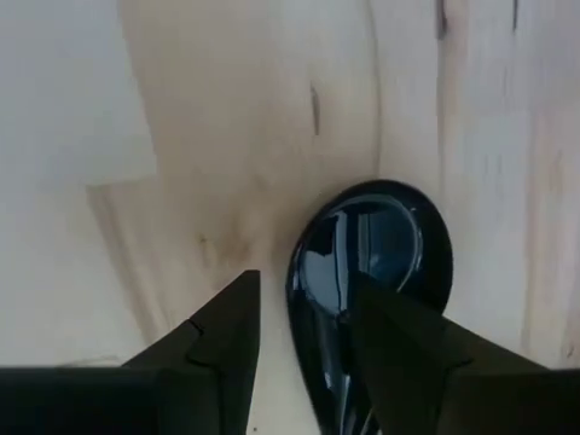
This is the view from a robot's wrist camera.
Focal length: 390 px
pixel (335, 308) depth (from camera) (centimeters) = 12.5
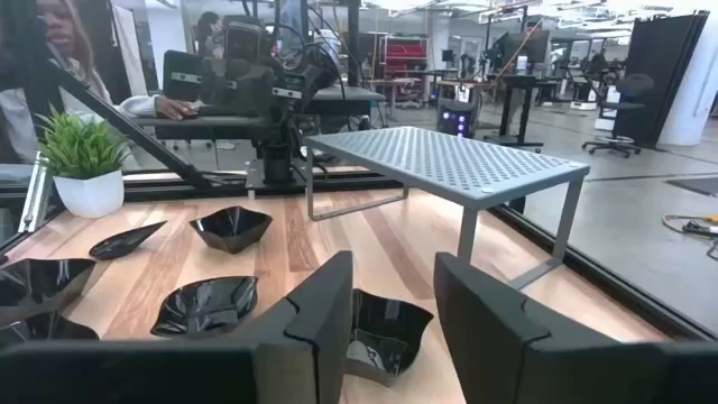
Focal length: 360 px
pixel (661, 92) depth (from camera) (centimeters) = 439.7
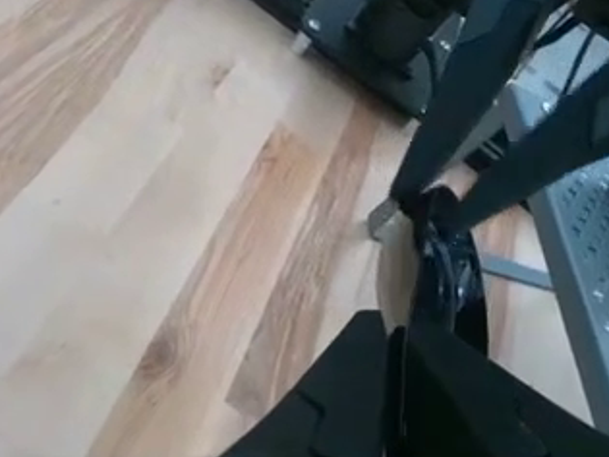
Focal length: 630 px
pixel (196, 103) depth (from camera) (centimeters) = 38.9
